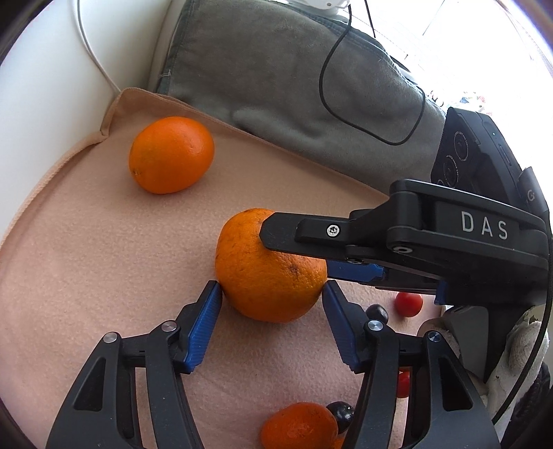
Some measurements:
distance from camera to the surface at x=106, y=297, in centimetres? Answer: 9.4 cm
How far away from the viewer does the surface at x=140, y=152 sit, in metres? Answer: 0.127 m
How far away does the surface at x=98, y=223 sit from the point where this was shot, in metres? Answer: 0.117 m
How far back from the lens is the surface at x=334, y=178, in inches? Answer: 11.5 in
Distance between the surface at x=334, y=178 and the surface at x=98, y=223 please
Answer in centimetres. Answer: 28.7 cm
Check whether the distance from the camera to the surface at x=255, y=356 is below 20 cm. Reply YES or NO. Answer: YES
